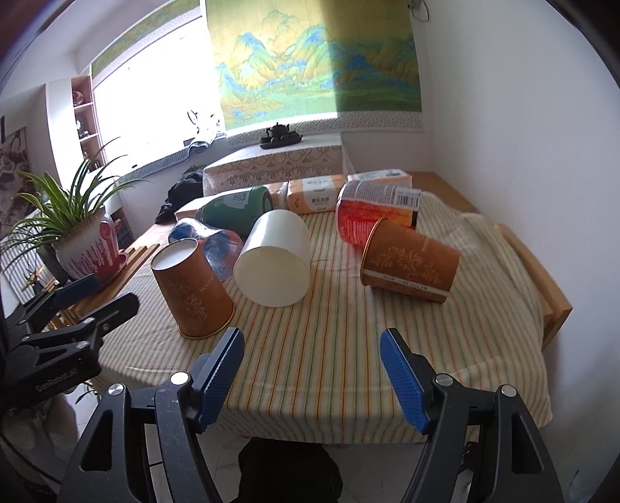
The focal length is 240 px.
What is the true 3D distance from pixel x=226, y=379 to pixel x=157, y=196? 243 centimeters
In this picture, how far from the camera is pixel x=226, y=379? 9 centimeters
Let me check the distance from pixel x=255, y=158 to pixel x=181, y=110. 128 centimeters
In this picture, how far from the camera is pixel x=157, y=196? 189 centimeters
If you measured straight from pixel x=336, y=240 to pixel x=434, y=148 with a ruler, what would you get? 163 centimeters
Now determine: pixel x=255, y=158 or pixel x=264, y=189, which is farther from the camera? Pixel x=255, y=158
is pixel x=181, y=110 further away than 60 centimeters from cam Yep
